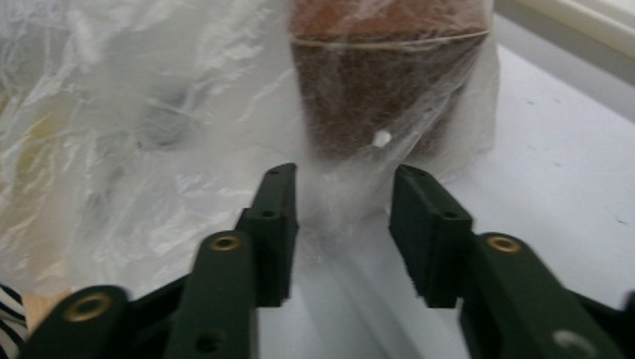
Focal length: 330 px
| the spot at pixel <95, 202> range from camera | 10.6 cm |
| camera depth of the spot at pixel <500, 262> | 6.0 cm |
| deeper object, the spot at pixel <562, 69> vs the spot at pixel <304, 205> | The spot at pixel <562, 69> |
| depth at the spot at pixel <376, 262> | 10.5 cm |
